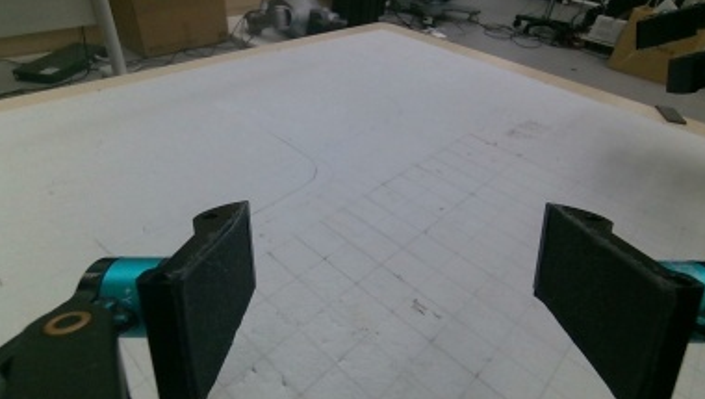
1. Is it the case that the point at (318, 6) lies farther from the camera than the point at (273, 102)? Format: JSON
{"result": true}
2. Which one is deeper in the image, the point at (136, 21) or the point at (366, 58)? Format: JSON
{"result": "point at (136, 21)"}
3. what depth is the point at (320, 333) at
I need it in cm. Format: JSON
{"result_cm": 18.5}
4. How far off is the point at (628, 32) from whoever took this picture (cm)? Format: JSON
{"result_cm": 259.0}
